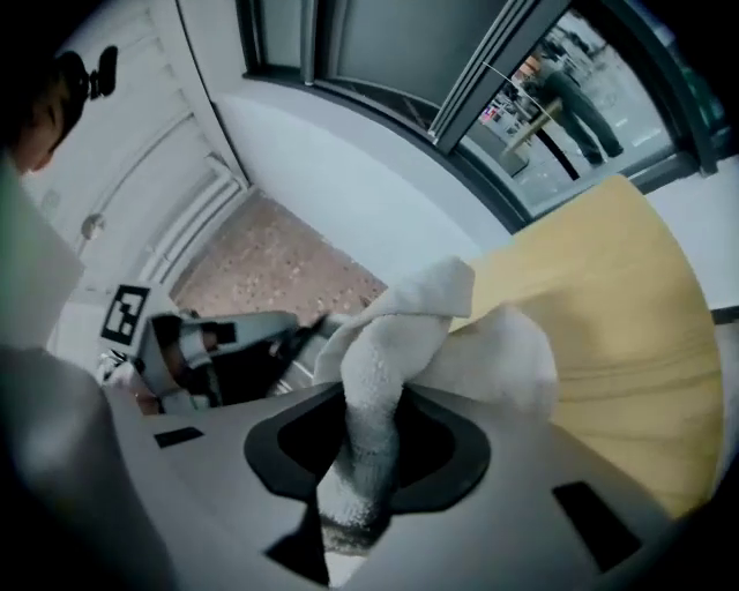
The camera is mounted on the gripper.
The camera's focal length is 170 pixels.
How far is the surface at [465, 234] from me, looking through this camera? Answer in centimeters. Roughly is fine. 63 cm
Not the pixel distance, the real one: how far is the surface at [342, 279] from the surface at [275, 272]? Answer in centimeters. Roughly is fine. 64 cm
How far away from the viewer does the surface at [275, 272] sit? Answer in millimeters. 1507 mm
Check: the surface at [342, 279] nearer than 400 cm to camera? yes
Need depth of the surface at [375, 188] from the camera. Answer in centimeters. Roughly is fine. 73 cm
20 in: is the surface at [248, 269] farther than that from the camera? yes
